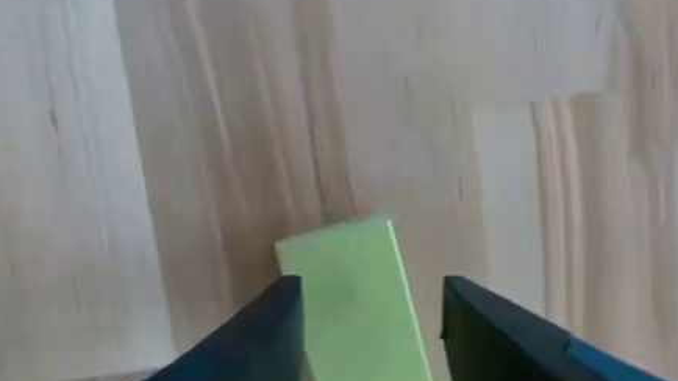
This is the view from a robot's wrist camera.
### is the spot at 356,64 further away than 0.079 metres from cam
yep

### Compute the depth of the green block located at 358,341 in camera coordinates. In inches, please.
4.7 inches or so.

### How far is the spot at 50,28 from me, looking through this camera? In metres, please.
Approximately 0.128 metres.

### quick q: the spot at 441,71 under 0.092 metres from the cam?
nope

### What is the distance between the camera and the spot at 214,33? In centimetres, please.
Roughly 13.2 centimetres.

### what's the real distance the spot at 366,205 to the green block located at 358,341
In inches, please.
Straight line: 1.4 inches.

